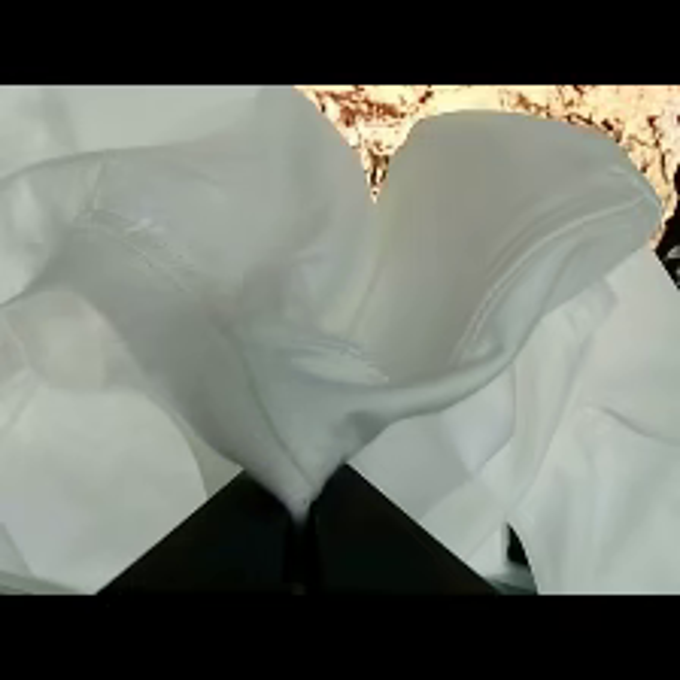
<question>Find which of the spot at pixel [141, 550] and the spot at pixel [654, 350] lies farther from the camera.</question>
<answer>The spot at pixel [141, 550].</answer>
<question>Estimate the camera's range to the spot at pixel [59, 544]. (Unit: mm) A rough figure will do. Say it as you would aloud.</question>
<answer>Four hundred forty-six millimetres.</answer>
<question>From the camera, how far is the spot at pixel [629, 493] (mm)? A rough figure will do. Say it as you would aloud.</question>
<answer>Three hundred seventy-seven millimetres.</answer>
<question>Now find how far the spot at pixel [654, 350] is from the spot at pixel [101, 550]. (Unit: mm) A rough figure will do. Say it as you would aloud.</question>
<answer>Three hundred forty-one millimetres.</answer>
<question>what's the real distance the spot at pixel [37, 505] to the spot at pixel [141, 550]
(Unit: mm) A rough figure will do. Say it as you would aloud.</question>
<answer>Seventy-one millimetres.</answer>
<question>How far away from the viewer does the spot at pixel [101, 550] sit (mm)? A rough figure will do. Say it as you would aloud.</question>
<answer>Four hundred forty-two millimetres.</answer>
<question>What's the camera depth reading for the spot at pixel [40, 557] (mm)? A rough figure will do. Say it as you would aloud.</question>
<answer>Four hundred fifty-two millimetres.</answer>
